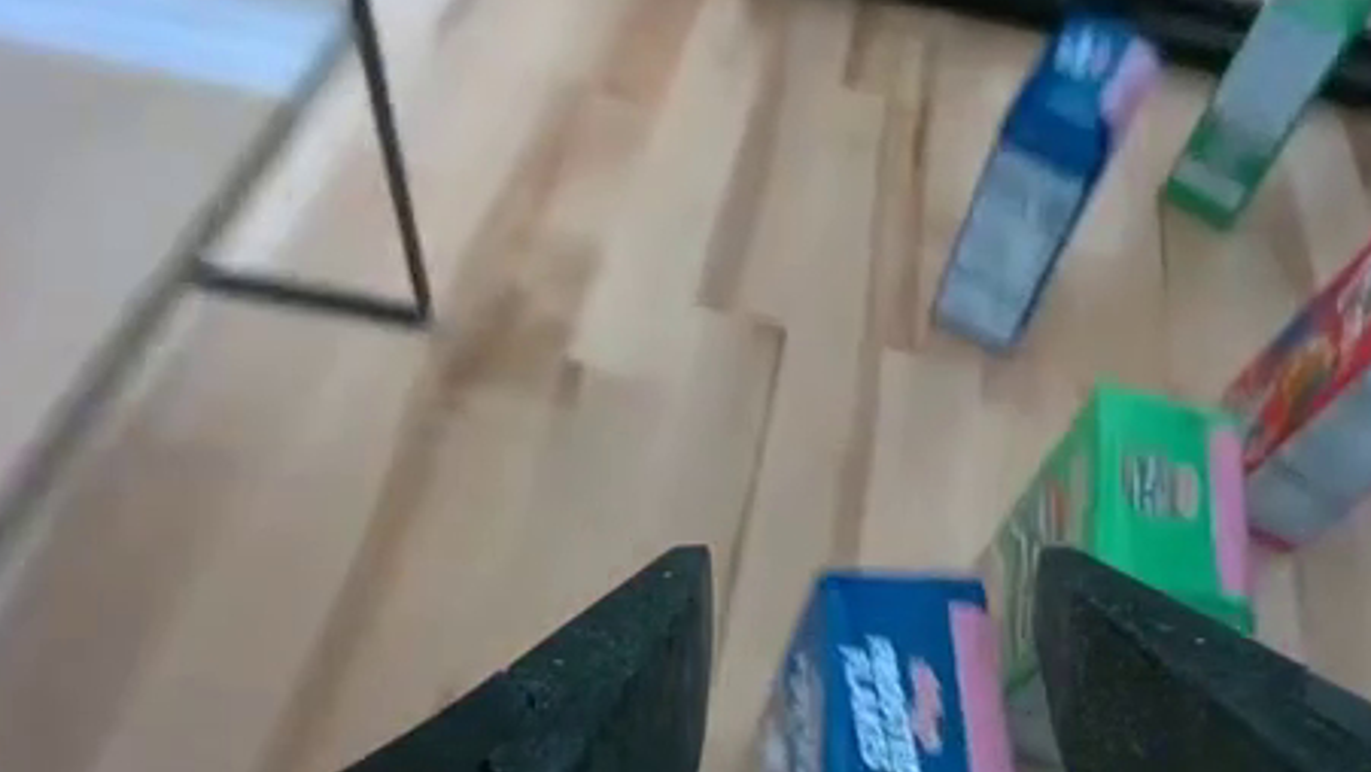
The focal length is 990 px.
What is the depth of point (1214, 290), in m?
0.50
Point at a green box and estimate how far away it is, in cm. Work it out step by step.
Position in the image: (1314, 13)
Opposite edges: (1238, 56), (1309, 102)
Span in the image = √((1309 - 1238)² + (102 - 56)²) = 85 px
True span ≈ 3.9 cm
Depth = focal length × true span / span in the image = 990 × 3.9 / 85 = 45.4 cm
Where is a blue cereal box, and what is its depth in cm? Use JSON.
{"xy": [1092, 77], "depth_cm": 36.6}
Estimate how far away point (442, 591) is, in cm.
34.2
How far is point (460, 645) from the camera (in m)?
0.33
